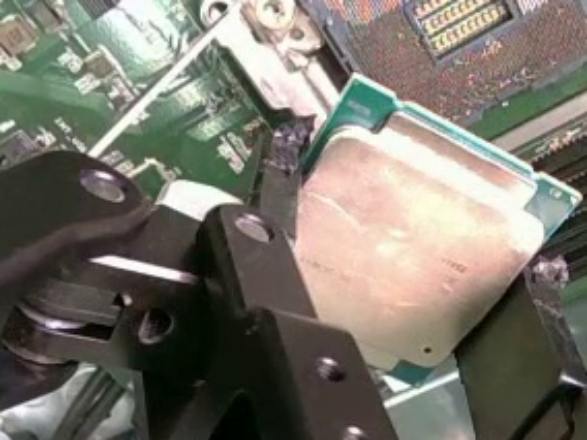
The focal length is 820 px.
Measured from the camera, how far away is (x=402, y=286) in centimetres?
14.7

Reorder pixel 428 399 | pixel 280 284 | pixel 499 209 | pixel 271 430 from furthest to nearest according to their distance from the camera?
1. pixel 428 399
2. pixel 499 209
3. pixel 280 284
4. pixel 271 430

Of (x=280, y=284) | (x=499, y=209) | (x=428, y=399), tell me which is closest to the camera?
(x=280, y=284)

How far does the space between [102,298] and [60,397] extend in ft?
0.622

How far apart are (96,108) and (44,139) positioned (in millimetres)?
17

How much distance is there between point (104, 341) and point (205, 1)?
0.102m

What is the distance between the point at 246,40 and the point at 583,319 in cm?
11.8

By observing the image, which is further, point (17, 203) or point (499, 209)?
point (499, 209)

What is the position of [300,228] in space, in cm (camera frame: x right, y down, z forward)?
(0.1, 0.2, 14.4)

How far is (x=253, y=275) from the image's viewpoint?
4.17 inches

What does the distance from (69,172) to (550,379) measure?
0.079 m

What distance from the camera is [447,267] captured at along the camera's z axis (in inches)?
5.64

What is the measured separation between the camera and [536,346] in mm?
133

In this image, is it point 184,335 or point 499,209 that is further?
point 499,209

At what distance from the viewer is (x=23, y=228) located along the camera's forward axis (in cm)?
9.6

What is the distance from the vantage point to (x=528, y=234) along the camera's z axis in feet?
0.466

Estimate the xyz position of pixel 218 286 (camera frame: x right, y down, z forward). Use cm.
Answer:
(-1.0, 0.9, 10.8)

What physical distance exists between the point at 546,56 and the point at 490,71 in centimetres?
1.3

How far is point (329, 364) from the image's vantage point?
0.293 ft

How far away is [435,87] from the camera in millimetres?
195

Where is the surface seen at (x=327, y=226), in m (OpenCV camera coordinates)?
(0.006, 0.001, 0.144)

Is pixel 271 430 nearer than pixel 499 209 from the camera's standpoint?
Yes

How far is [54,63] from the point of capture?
20.2 centimetres
